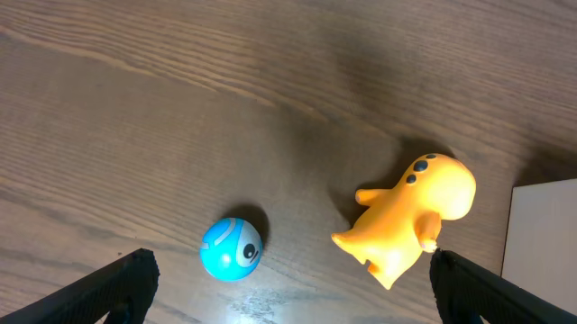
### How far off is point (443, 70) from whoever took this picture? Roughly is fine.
Close to 14 inches.

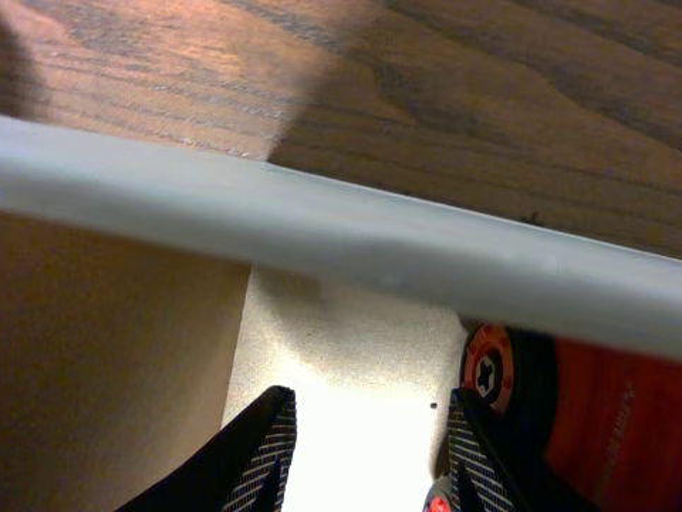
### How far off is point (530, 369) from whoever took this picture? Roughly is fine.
Close to 4 inches.

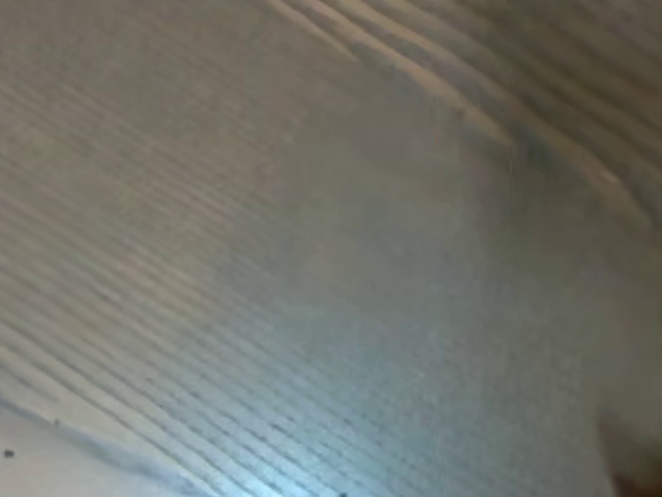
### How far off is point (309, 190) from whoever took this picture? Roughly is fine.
Close to 13 inches.

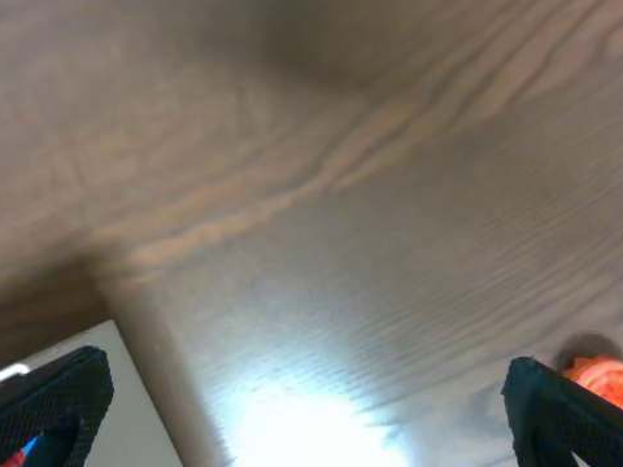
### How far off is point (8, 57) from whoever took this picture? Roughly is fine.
Close to 12 inches.

